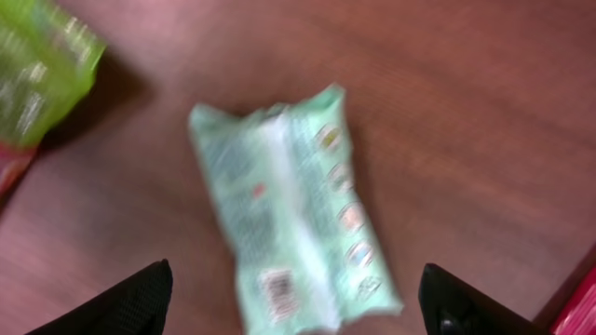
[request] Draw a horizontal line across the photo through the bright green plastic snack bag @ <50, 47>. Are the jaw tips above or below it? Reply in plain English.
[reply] The jaw tips appear below the bright green plastic snack bag @ <50, 47> in the photo.
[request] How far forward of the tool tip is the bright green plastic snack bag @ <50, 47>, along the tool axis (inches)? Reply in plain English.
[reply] 3.7 inches in the pointing direction.
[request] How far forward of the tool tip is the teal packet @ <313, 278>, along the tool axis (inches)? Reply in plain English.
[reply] 1.6 inches in the pointing direction.
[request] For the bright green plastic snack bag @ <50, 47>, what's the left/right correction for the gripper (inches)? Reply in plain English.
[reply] Probably 5.0 inches to the left.
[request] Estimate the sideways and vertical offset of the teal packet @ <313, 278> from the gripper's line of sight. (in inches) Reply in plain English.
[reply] Move the gripper 0.3 inches to the right and 1.6 inches down.
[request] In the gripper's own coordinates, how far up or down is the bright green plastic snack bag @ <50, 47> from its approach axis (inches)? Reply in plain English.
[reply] The TCP, moving up or down in the end effector's frame to center on the bright green plastic snack bag @ <50, 47>, needs to go 2.5 inches up.
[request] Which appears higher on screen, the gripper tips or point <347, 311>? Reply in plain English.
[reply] In the picture, the gripper tips appear higher than point <347, 311>.
